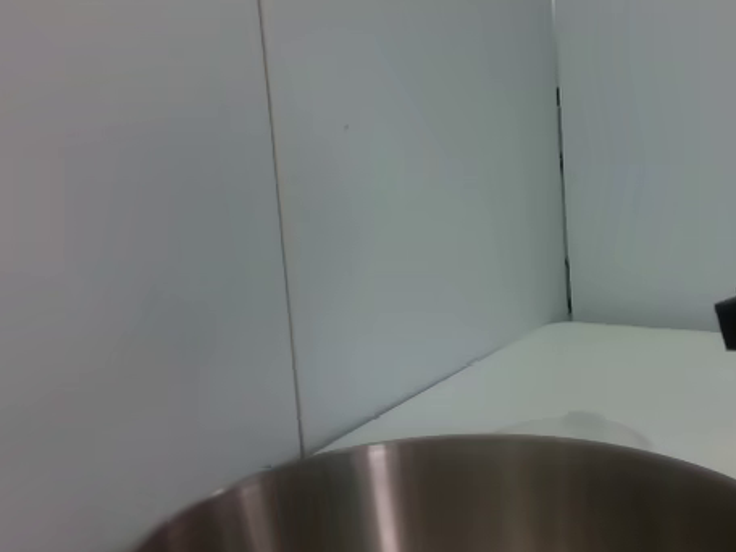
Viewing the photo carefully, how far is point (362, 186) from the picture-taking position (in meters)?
0.674

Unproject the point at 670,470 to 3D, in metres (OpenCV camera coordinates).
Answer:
(0.107, 0.069, 0.354)

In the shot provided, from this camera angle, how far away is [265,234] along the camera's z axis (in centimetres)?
60.0

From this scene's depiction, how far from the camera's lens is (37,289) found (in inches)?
18.68

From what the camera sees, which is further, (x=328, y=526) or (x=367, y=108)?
(x=367, y=108)

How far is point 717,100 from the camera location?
795mm

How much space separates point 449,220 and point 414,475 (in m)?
0.392

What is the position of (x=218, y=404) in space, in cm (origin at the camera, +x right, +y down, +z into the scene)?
(-8.7, 7.5, 57.7)

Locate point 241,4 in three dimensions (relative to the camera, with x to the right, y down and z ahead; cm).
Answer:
(-7.4, -16.0, 57.1)

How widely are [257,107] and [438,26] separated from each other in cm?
20.7

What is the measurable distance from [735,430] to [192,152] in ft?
1.189

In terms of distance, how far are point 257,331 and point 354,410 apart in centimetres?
11.5

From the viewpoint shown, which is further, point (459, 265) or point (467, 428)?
point (459, 265)

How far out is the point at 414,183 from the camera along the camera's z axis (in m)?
0.721

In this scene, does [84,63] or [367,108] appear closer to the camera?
[84,63]

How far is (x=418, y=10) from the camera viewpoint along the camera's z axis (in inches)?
28.07

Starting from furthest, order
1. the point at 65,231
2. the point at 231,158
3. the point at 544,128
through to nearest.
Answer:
the point at 544,128
the point at 231,158
the point at 65,231

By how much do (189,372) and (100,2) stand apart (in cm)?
20.5

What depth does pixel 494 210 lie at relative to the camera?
81.5 centimetres

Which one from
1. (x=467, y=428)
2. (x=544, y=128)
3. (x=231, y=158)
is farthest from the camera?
(x=544, y=128)

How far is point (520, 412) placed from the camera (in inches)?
26.43

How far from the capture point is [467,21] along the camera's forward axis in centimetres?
76.5

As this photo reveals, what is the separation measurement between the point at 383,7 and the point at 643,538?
436mm
